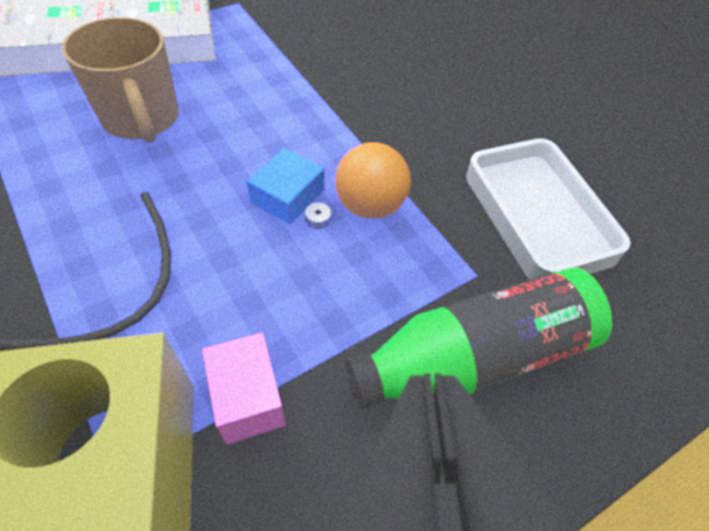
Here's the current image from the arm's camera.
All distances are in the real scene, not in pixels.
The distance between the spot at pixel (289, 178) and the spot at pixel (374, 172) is 2.7 inches.
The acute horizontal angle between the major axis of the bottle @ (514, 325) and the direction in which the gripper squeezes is 22°.
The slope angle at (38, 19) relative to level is 0°.
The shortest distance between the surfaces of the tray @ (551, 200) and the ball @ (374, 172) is 2.4 inches.
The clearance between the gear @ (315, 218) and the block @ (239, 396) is 4.2 inches.
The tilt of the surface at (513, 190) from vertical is 90°.
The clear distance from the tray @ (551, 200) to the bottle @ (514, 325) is 0.3 inches.
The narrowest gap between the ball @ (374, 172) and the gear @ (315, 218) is 0.4 inches.
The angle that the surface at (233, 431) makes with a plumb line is 0°.
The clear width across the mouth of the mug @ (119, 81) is 2.7 inches.
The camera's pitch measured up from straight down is 35°.
